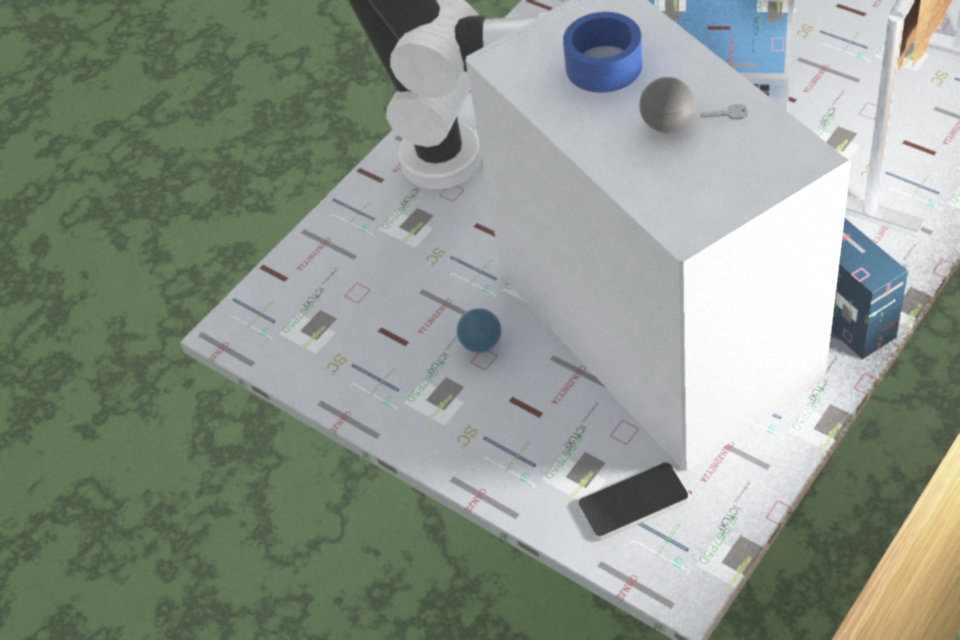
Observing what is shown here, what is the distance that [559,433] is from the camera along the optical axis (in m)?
2.03

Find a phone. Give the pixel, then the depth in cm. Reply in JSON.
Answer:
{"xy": [633, 500], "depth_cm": 193.7}

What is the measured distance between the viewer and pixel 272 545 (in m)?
2.79

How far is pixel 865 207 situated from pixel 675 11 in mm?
472

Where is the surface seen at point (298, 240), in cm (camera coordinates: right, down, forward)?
(-29.3, -12.9, 232.0)

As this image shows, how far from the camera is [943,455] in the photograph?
2738mm

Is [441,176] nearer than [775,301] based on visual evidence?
No

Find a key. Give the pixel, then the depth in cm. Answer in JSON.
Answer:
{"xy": [731, 112], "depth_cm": 175.5}

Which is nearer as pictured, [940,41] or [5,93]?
[940,41]

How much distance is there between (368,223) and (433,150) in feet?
0.52

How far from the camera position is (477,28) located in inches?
80.02

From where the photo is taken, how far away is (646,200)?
1687 millimetres

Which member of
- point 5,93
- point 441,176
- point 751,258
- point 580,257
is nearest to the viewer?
point 751,258

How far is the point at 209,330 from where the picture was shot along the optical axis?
222.4 cm

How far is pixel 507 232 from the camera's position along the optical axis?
82.33 inches

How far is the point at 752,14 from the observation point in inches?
92.89

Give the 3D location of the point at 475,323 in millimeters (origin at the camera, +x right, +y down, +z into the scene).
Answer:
(-7, 5, 2086)

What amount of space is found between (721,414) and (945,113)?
749mm

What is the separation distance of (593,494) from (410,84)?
0.65 meters
